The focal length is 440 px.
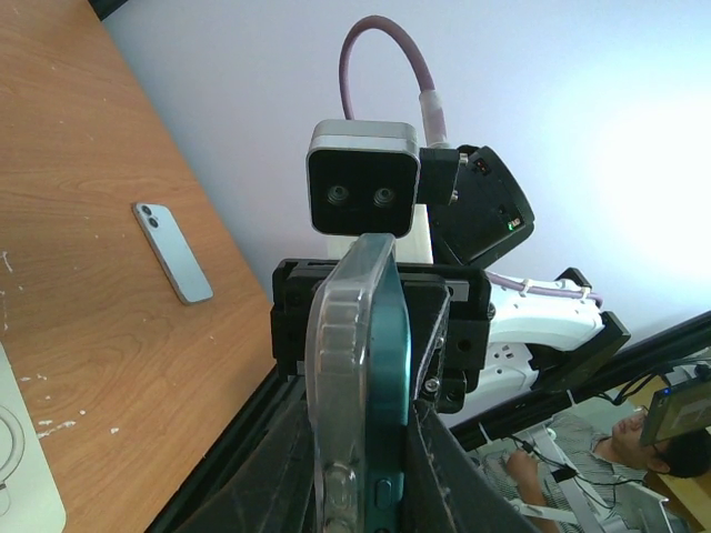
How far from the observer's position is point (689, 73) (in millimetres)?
663

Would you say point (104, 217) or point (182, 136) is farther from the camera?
point (182, 136)

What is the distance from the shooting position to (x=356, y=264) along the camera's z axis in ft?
0.338

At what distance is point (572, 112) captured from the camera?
0.700 meters

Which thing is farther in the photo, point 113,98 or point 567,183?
point 567,183

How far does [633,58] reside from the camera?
26.48 inches

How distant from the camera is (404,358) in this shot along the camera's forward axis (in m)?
0.085

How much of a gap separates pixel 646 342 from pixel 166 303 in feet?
2.466

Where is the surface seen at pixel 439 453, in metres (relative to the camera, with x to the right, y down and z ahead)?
(0.014, 0.029, 0.067)

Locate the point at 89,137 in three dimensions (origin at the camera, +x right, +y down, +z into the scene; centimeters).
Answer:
(-33.0, -16.5, 54.1)

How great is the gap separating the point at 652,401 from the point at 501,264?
31.4cm

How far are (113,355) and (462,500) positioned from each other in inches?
16.77

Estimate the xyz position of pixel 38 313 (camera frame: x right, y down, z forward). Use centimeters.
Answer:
(-26.0, 3.8, 35.6)

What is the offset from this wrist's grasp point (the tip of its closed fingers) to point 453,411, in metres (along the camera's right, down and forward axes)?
(0.048, 0.034, 0.114)

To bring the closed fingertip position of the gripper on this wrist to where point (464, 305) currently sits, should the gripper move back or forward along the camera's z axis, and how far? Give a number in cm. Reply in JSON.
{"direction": "forward", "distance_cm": 10.9}

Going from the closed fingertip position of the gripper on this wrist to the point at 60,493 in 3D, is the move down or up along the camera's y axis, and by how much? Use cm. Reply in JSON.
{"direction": "down", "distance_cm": 12.4}

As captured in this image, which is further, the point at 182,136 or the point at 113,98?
the point at 182,136

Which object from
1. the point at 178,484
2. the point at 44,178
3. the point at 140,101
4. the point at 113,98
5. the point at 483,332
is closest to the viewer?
the point at 483,332

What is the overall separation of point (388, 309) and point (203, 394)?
1.513 ft

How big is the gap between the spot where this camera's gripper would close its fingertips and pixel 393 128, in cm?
11.6

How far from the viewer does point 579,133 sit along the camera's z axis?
70.3 cm

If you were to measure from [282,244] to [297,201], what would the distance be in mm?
84

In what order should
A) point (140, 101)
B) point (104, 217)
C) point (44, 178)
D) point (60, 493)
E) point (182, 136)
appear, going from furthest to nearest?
point (182, 136), point (140, 101), point (104, 217), point (44, 178), point (60, 493)

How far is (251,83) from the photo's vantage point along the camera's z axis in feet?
2.518

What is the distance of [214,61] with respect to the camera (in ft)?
2.527

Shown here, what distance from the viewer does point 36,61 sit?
520 millimetres

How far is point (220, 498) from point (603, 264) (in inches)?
31.75
